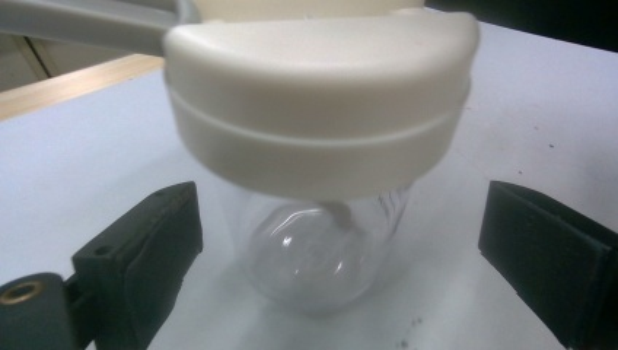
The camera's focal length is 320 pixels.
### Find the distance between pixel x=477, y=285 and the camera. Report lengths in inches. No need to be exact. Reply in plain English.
It's roughly 6 in from the lens.

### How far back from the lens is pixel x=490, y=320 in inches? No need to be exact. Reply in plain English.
Estimated at 5 in.

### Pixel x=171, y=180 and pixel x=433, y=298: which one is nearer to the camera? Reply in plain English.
Pixel x=433, y=298, I think.

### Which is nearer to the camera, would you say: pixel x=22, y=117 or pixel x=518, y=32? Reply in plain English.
I'd say pixel x=22, y=117.

